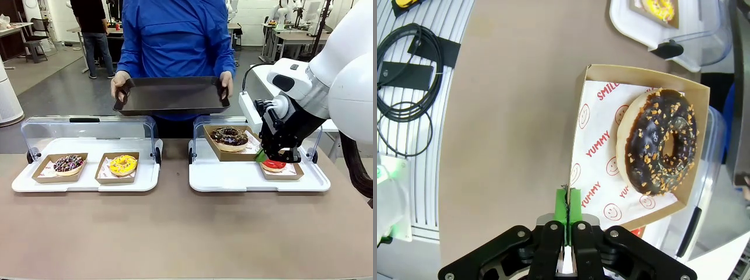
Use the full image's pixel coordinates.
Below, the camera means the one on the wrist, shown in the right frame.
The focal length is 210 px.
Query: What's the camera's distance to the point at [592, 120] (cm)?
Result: I'd say 15.6 cm.
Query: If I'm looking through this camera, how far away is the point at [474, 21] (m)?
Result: The point at [474, 21] sits about 0.302 m away.
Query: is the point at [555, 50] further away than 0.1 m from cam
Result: yep
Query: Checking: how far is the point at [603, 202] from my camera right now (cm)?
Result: About 17.5 cm.
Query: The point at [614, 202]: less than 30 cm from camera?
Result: yep
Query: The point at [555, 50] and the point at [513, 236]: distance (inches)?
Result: Roughly 13.5 in in a straight line.
